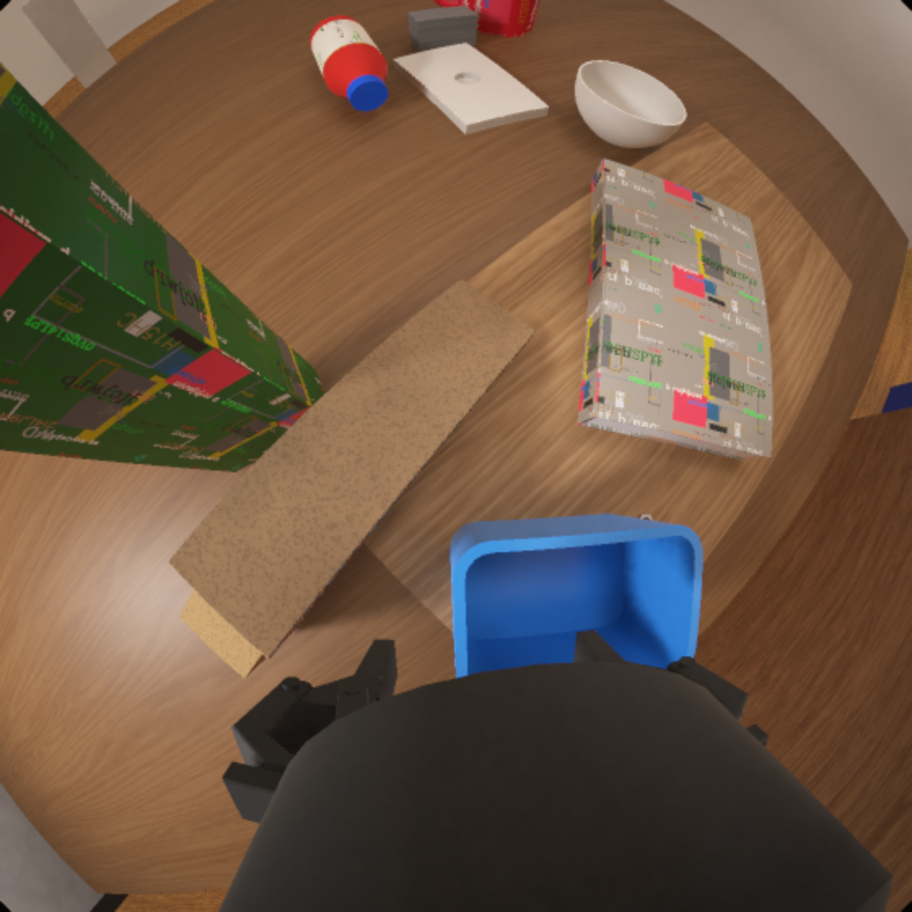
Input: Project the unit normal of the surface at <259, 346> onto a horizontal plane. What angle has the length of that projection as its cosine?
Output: around 0°
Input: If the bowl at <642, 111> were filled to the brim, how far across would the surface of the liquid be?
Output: around 8.9 cm
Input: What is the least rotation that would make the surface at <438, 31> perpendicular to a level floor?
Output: around 0°
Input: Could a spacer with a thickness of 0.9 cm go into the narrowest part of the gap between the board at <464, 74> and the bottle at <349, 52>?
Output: yes
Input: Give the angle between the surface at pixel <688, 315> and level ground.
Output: around 0°
